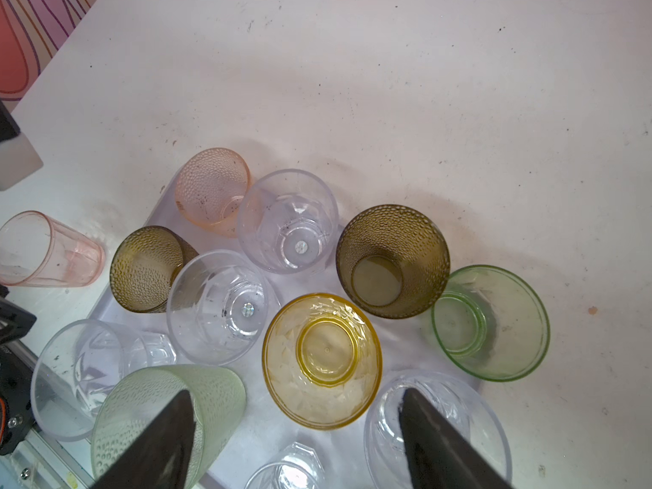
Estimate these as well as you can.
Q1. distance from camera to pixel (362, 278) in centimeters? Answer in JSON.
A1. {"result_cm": 29.6}

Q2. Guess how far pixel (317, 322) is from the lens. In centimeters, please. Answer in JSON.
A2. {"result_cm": 28.7}

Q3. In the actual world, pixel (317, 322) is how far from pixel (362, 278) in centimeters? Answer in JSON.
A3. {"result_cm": 6.1}

